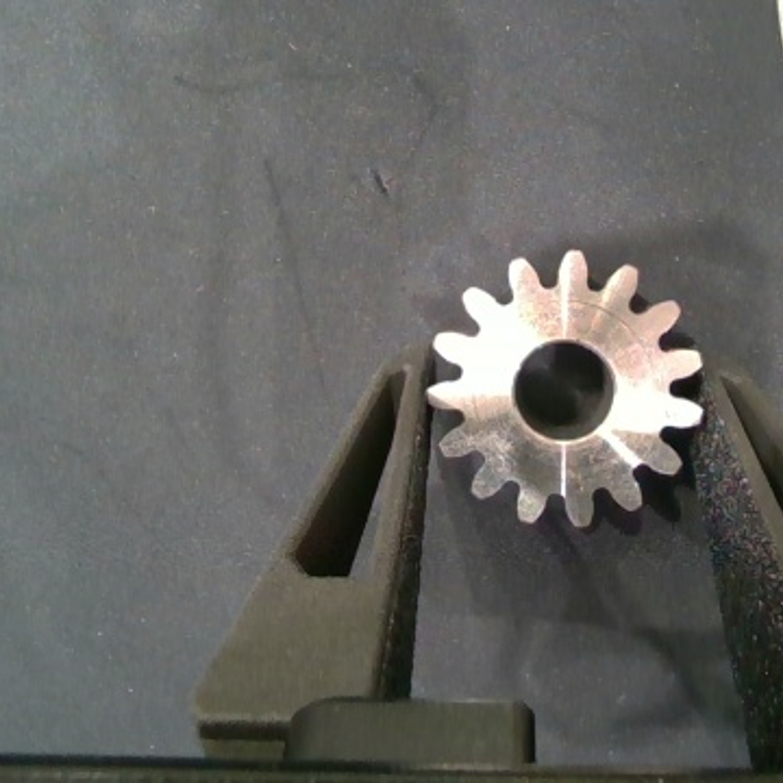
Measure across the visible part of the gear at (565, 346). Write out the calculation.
Real span ≈ 4.0 cm
Edge pixels: (565, 257), (565, 503)
Apparent span = 503 - 257 = 246 px
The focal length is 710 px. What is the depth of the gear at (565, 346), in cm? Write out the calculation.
Distance from the camera = focal length * real span / apparent span = 710 * 4.0 / 246 = 11.5 cm
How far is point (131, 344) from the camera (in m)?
0.14
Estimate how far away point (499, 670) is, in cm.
14.0
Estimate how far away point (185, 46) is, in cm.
13.2
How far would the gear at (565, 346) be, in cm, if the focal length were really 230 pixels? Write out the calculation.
Distance from the camera = focal length * real span / apparent span = 230 * 4.0 / 246 = 3.7 cm
